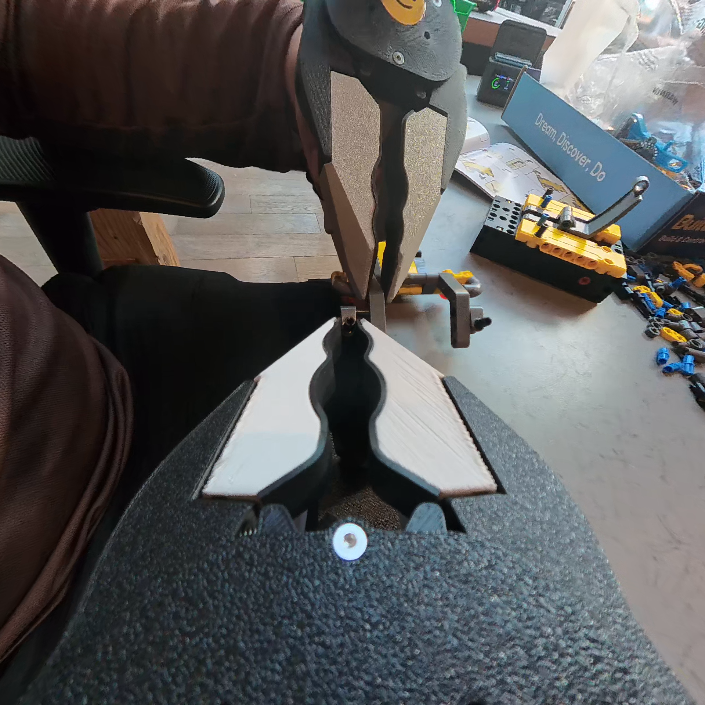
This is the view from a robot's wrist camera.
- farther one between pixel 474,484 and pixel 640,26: Pixel 640,26.
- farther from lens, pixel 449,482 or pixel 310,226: Pixel 310,226.
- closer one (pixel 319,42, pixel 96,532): Pixel 319,42.
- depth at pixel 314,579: 4.7 cm.
